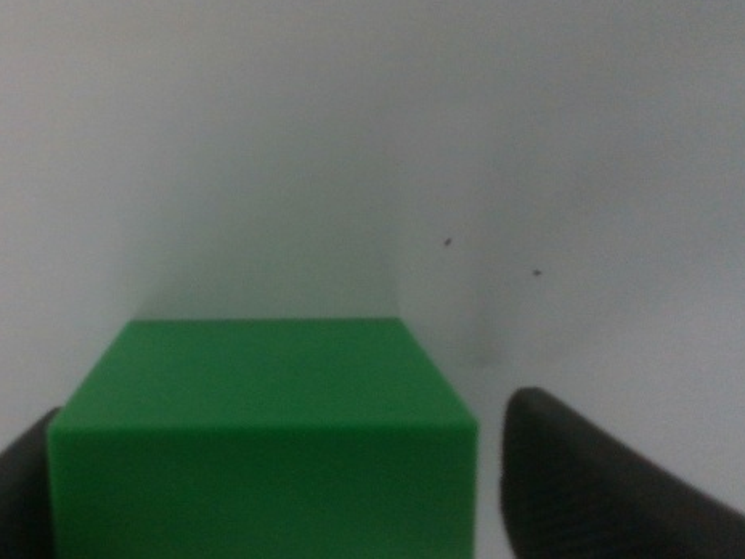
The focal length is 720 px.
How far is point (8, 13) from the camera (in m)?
0.126
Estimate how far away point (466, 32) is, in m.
0.128
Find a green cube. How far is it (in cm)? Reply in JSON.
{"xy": [259, 439], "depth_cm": 8.9}
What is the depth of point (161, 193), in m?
0.131
